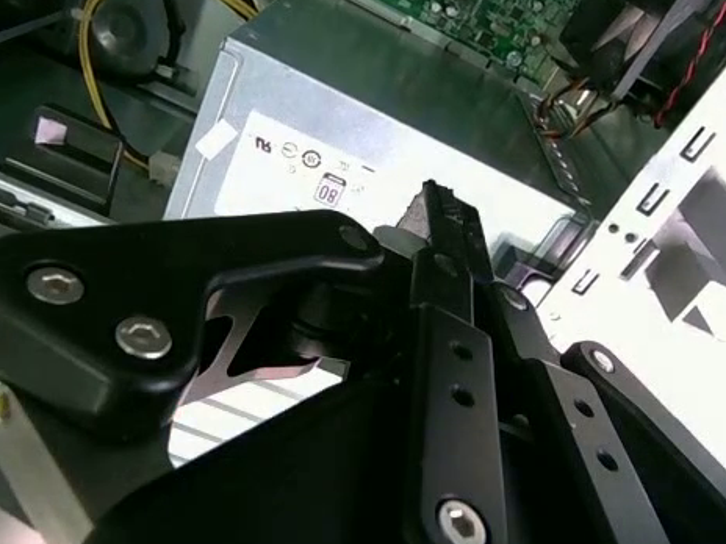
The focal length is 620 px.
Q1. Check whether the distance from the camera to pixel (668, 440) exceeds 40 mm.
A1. yes

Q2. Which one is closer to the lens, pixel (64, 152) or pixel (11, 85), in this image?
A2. pixel (64, 152)

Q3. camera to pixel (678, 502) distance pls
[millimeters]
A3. 92 mm

